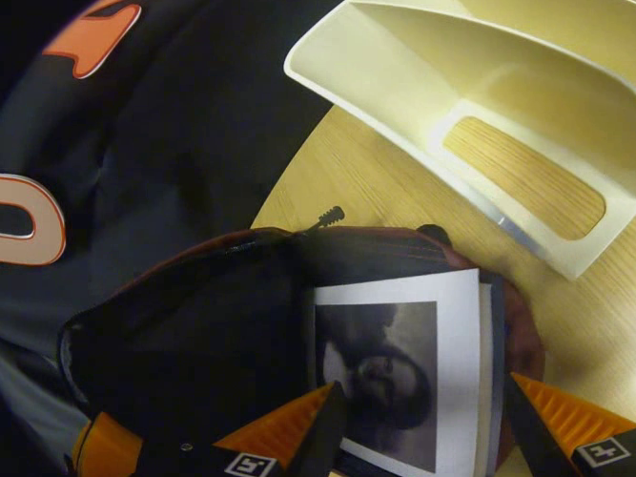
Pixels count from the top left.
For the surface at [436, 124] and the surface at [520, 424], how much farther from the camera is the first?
It's 19.0 cm deeper.

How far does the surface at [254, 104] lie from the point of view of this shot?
Depth: 42.1 cm.

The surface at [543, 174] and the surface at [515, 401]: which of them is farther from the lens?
the surface at [543, 174]

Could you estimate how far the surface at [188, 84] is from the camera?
It's about 34.4 cm away.

